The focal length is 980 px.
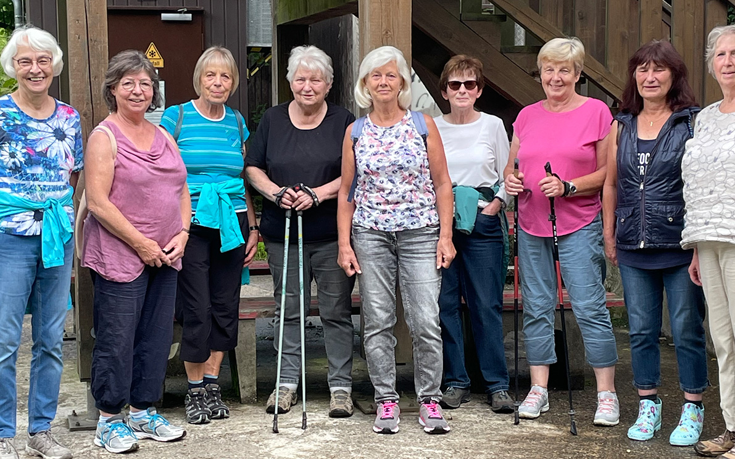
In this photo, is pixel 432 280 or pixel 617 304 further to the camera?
pixel 617 304

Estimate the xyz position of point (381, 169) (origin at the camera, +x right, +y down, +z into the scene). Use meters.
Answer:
(0.06, -0.27, 4.38)

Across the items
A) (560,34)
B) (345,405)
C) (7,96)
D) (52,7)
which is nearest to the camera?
(7,96)

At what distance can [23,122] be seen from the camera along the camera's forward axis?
151 inches

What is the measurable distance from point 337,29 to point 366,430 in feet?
14.5

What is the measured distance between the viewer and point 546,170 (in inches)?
174

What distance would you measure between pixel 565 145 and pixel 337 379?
1564mm

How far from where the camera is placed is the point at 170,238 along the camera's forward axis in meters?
4.20

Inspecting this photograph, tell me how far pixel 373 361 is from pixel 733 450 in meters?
1.60

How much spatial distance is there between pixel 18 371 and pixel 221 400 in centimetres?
151

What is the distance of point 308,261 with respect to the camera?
15.6ft

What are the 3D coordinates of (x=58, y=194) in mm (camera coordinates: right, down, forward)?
(-1244, -140, 3941)

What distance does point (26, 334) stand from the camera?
6938 mm

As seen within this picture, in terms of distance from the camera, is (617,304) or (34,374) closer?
(34,374)

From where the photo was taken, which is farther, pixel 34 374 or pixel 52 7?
pixel 52 7

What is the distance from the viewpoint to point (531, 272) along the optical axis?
4669 millimetres

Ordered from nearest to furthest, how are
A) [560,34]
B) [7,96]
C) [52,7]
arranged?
[7,96], [560,34], [52,7]

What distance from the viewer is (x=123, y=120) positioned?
13.5ft

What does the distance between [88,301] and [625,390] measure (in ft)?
9.26

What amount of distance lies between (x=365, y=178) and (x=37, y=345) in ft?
5.17

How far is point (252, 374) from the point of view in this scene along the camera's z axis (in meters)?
4.99

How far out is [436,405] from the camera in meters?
4.51

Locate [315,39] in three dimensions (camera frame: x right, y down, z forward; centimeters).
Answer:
(-43, -155, 798)
